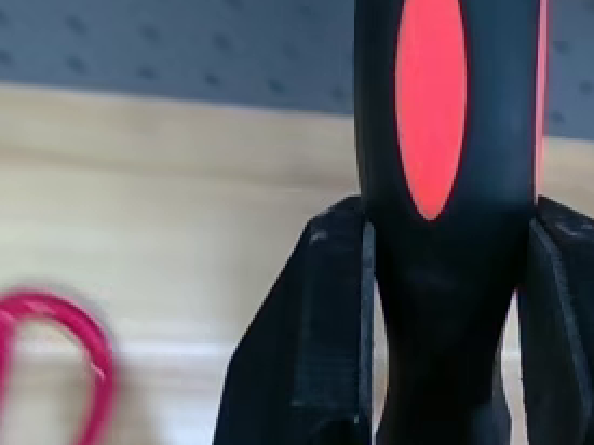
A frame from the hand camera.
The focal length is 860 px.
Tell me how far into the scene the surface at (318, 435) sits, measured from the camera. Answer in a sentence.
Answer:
It's about 7.8 cm away.
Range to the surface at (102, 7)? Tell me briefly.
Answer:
28.2 cm from the camera.
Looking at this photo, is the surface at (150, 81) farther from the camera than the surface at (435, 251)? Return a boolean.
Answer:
true
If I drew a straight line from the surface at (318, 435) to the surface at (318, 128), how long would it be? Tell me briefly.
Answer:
Estimated: 27.3 cm.
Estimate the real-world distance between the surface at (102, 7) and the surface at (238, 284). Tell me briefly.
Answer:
Just about 10.6 cm.
